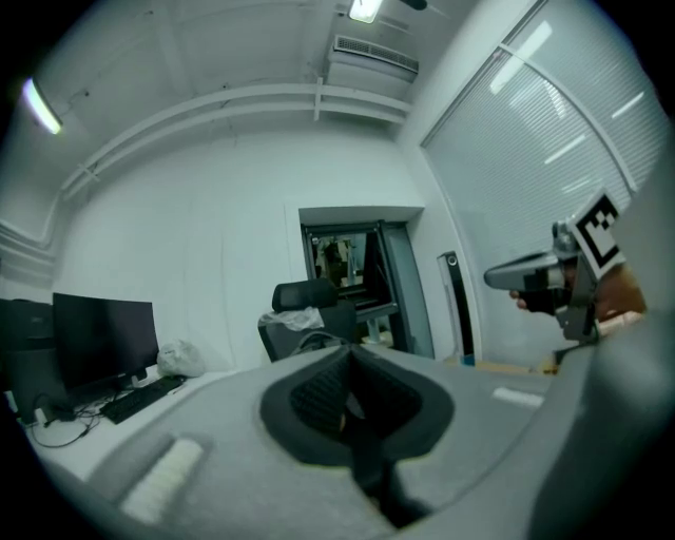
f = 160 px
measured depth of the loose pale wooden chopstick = No loose pale wooden chopstick in view
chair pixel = (304, 295)
